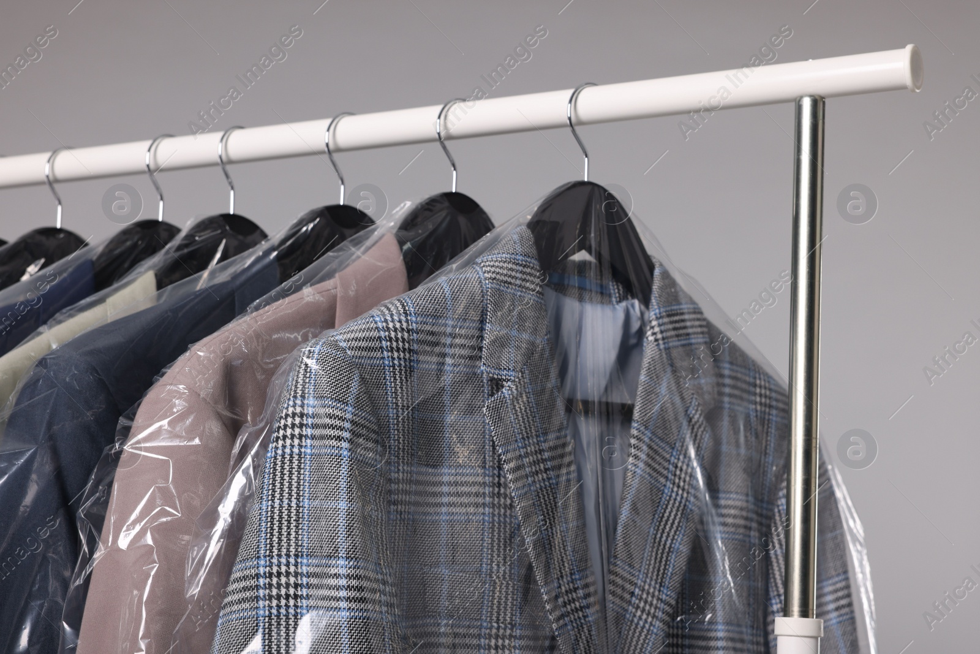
* **direct distance the metal hanger hook at [573, 127]–the black plastic hanger at [598, 239]:** 3.2 inches
* **the metal hanger hook at [573, 127] longest visible dimension:** 2.5 inches
